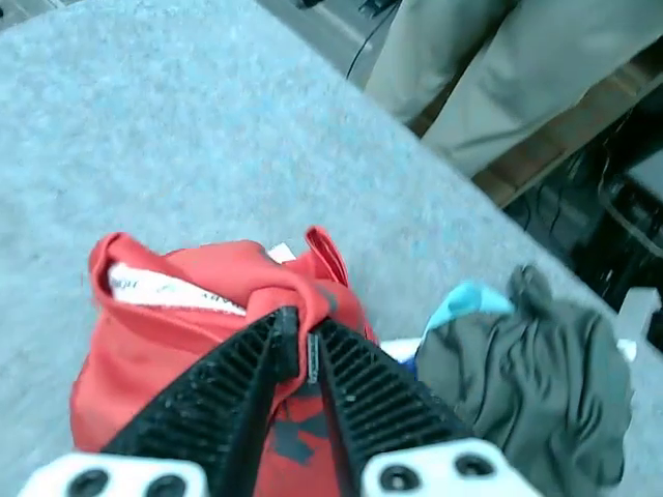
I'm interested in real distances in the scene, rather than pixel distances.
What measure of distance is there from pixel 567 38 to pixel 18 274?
598 mm

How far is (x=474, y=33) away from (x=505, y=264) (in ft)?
1.172

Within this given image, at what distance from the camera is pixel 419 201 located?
0.480 m

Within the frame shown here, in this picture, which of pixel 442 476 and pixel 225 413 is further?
pixel 225 413

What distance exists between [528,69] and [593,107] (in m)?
0.268

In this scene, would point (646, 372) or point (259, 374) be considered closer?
point (259, 374)

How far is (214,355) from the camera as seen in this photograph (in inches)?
4.25

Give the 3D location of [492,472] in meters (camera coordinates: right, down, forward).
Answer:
(0.027, 0.036, 0.074)

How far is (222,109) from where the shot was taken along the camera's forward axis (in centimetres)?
48.2

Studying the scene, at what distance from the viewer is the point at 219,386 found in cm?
9.9

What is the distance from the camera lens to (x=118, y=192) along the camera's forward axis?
0.421m

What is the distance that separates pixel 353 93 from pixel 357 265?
0.209 meters

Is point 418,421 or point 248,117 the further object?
point 248,117

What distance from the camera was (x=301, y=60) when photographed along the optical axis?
0.533 meters

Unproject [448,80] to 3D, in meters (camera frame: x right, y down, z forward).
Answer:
(0.202, -0.255, 0.744)

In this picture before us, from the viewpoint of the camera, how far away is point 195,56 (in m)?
0.505

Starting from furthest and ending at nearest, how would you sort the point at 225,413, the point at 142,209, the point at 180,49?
the point at 180,49 > the point at 142,209 > the point at 225,413

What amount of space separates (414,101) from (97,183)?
21.51 inches

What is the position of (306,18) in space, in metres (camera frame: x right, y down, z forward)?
(-0.039, -0.636, 1.341)

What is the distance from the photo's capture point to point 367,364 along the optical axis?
4.28 inches

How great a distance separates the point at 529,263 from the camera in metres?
0.472

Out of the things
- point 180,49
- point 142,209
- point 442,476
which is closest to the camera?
point 442,476

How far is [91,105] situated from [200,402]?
44.1cm
